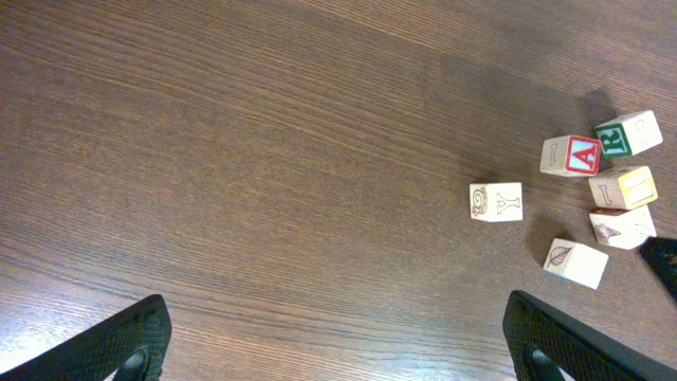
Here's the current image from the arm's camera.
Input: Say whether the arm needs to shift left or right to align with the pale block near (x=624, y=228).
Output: I'm going with right.
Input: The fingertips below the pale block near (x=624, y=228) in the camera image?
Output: Yes.
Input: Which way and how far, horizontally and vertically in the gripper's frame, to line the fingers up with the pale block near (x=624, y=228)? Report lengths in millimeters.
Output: Shift 240mm right and 82mm down.
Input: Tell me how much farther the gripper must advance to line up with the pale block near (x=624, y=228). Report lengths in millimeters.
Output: About 173mm along the axis.
